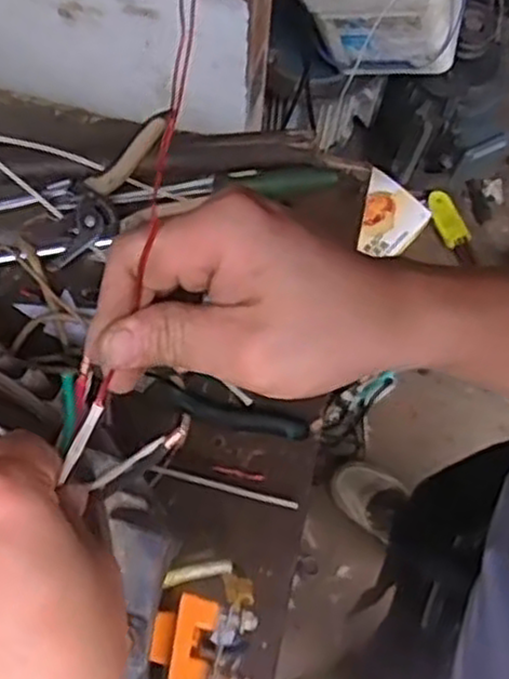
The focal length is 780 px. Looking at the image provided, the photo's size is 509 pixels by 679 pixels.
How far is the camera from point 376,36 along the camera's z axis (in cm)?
113.0

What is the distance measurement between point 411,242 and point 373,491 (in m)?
0.461

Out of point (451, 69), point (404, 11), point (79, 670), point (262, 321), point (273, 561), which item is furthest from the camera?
point (451, 69)

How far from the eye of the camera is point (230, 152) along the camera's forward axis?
0.658 m

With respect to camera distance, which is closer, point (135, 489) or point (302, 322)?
point (302, 322)

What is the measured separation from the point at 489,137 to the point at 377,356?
3.672 ft

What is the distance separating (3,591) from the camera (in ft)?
0.741

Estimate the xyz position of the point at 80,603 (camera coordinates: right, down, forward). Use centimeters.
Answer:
(-5.3, 8.0, 23.4)

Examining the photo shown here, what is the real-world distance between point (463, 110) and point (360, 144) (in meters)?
0.270

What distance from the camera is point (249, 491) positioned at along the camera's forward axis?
1.915 feet

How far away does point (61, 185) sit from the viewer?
657 millimetres

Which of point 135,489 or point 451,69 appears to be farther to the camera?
point 451,69

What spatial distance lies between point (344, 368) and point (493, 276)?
78 millimetres

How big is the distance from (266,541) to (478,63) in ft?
3.080

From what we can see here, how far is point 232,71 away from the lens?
697 millimetres

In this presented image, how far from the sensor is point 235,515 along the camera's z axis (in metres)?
0.588

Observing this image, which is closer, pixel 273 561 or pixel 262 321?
pixel 262 321

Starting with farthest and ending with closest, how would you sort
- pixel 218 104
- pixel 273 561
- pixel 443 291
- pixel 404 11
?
pixel 404 11 > pixel 218 104 > pixel 273 561 > pixel 443 291

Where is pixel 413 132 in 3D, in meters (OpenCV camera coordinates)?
(0.264, -0.345, 1.296)

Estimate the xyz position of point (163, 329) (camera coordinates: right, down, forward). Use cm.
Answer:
(-3.3, -0.4, 28.2)

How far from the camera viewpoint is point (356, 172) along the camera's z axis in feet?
2.188

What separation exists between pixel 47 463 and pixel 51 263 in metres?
0.395

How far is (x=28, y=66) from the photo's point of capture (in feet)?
2.604
